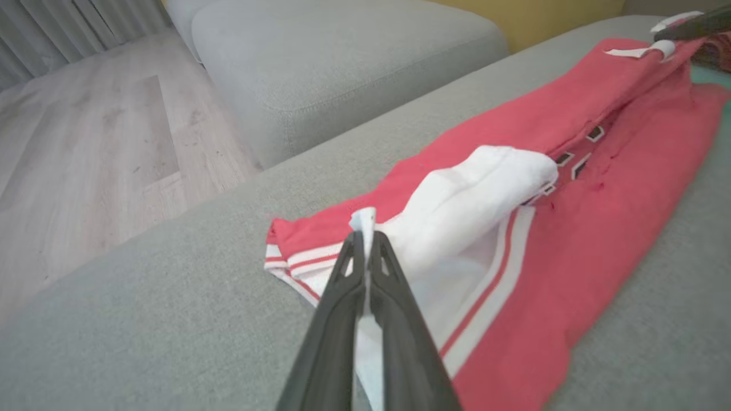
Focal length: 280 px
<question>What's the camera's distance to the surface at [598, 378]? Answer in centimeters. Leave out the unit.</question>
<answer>13.3</answer>
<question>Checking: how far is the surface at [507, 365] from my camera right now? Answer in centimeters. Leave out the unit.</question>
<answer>13.3</answer>
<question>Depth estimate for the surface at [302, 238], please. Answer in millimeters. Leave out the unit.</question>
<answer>185</answer>
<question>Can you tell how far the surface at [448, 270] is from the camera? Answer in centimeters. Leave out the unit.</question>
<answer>15.8</answer>
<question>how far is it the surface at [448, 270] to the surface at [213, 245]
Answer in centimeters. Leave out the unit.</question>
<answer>19.1</answer>
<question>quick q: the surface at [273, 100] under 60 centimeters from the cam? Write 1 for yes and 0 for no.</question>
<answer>1</answer>
